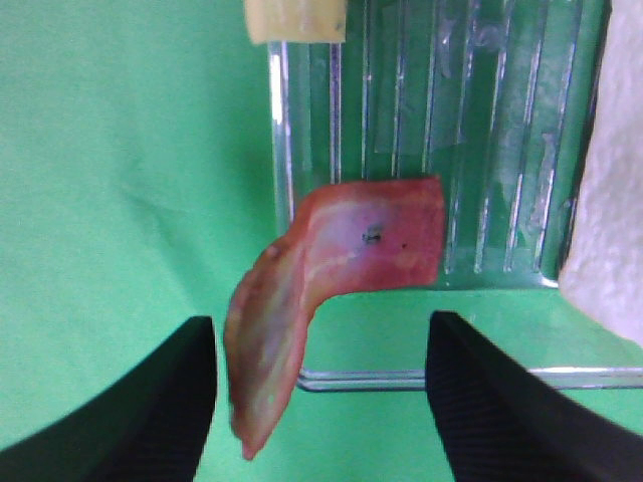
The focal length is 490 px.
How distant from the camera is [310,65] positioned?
0.16m

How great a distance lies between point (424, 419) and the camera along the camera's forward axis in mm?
217

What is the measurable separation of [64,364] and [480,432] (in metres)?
0.18

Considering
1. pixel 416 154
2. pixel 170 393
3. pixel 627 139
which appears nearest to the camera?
pixel 170 393

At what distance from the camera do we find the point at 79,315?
0.643 ft

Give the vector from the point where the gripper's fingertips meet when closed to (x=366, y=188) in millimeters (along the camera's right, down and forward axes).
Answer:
(17, -43, 56)

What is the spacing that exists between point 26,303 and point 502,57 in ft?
0.64

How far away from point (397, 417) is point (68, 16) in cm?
19.6

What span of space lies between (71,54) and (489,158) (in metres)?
0.14

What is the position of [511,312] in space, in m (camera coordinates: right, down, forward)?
(0.077, 0.037, 0.199)

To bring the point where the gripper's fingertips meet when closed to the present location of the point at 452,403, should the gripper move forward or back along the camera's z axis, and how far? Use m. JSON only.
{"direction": "back", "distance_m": 0.018}

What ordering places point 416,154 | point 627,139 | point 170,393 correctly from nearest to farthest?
point 170,393 < point 627,139 < point 416,154

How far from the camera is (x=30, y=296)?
0.19 m

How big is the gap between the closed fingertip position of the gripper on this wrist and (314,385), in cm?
9.6

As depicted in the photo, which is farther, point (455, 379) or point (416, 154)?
point (416, 154)

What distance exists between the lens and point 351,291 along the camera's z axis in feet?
0.62

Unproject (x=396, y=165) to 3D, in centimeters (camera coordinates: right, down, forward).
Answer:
(2.7, -1.9, 17.7)

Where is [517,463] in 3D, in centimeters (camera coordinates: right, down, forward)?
(2.9, 3.6, 7.3)

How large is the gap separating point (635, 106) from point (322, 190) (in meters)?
0.10

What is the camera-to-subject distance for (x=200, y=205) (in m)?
0.18

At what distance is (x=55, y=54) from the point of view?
162 mm

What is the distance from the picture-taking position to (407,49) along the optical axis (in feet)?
0.54

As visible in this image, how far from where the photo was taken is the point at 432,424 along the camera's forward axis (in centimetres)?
21.8

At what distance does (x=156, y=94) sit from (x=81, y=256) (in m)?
0.07

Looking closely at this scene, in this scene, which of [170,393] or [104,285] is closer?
[170,393]

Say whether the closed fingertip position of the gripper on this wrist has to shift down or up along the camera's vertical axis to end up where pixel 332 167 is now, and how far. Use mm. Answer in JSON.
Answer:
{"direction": "up", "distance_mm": 50}

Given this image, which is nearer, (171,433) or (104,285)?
(171,433)
